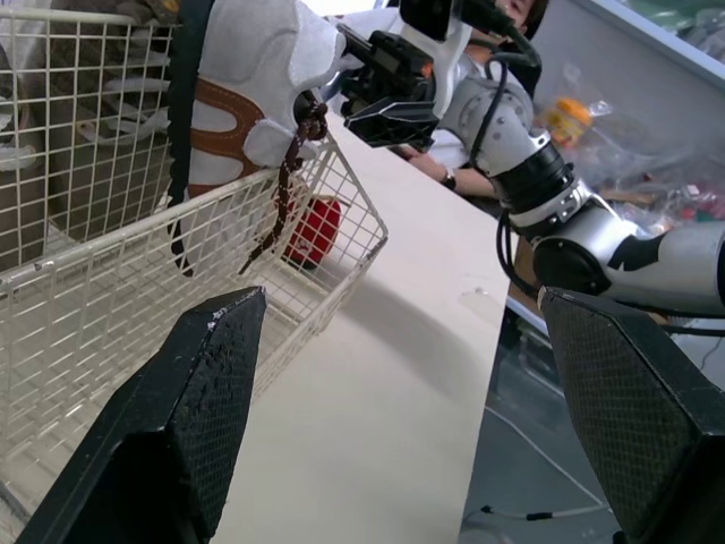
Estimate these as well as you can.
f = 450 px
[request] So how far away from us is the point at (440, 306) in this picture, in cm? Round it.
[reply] ~49 cm.
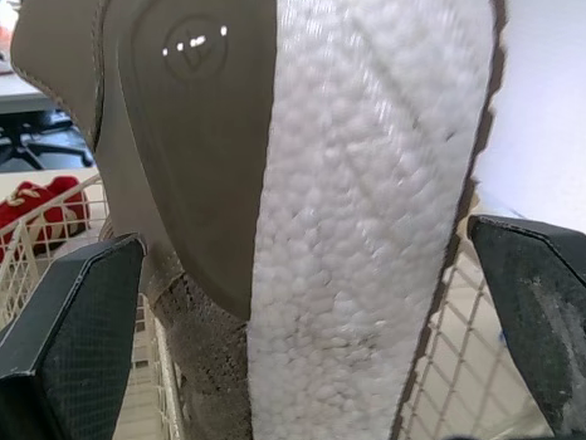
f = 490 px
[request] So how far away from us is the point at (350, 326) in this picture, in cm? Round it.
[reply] ~9 cm.
